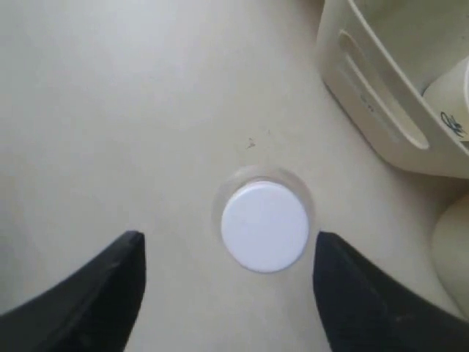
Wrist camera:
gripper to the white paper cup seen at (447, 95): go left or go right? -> Right
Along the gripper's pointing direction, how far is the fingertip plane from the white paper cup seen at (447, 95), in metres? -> Roughly 0.137 metres
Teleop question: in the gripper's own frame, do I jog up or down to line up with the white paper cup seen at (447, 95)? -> Up
